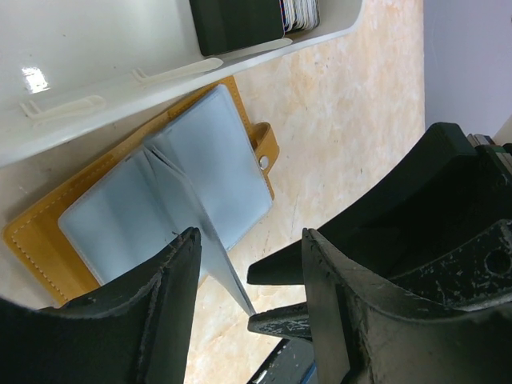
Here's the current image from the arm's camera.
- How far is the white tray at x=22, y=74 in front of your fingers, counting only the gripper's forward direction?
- 1.7 inches forward.
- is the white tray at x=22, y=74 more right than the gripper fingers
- no
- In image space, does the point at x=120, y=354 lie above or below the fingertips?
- Below.
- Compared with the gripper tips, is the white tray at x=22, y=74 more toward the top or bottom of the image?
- Top.
